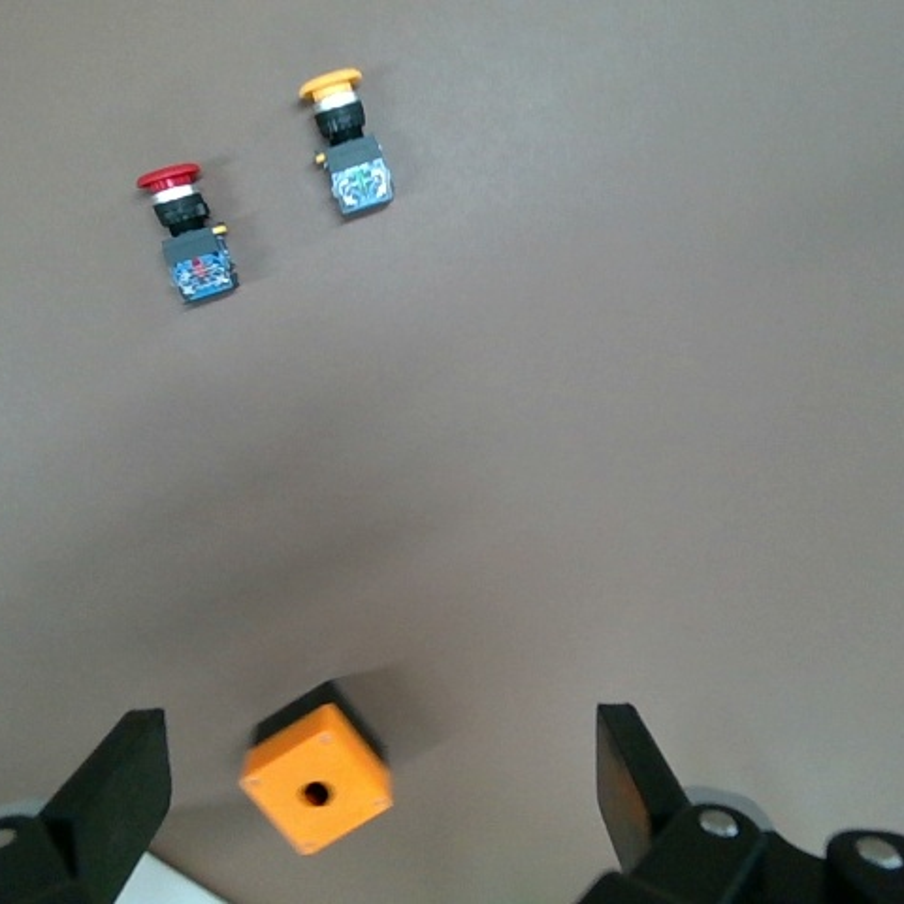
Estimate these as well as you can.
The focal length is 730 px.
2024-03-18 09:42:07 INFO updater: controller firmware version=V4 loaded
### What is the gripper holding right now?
The gripper isn't holding anything; its jaws are open and apart.

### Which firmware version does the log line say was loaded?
The log line says firmware version V4 was loaded.

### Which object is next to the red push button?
The yellow push button.

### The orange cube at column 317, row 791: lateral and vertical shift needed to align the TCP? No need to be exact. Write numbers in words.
left: sixty-five millimetres and down: two hundred fourteen millimetres

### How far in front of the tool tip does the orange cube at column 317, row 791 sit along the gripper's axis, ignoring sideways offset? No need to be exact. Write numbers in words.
three hundred twenty-one millimetres

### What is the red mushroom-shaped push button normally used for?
It is normally pressed to stop a machine, often in an emergency.

